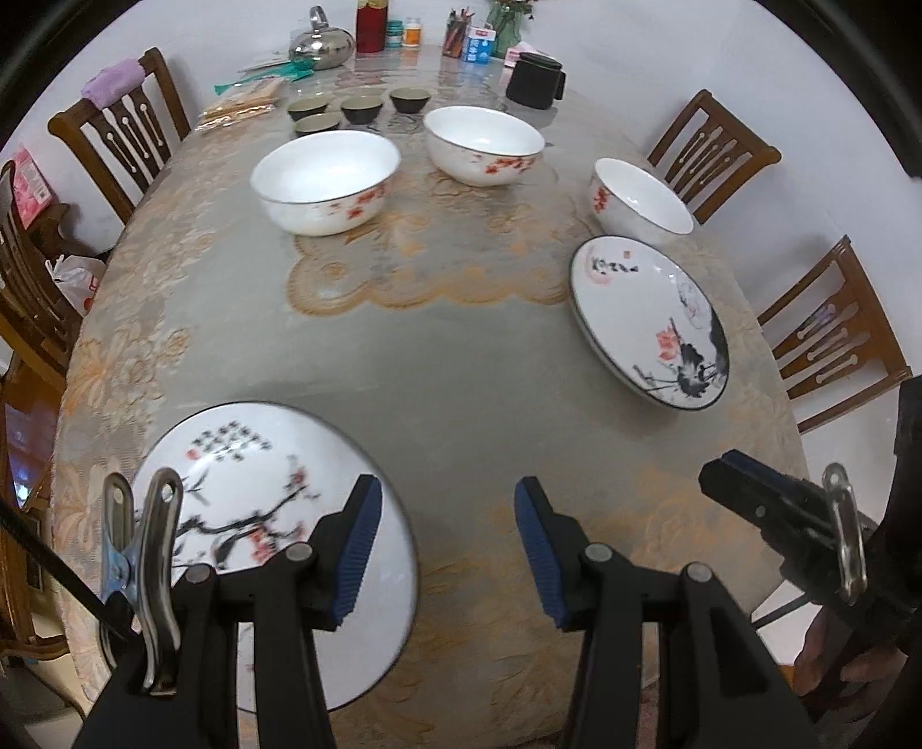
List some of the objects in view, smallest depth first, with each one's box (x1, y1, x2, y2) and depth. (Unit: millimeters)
1. white floral plate: [133, 402, 417, 711], 181 mm
2. white floral bowl: [250, 131, 400, 236], 277 mm
3. white floral plate: [570, 236, 730, 410], 284 mm
4. small dark bowl: [294, 112, 341, 137], 314 mm
5. white floral bowl: [590, 158, 694, 247], 333 mm
6. white floral bowl: [424, 106, 545, 187], 334 mm
7. small dark bowl: [287, 93, 334, 122], 344 mm
8. small dark bowl: [341, 96, 384, 125], 344 mm
9. small dark bowl: [390, 88, 432, 114], 369 mm

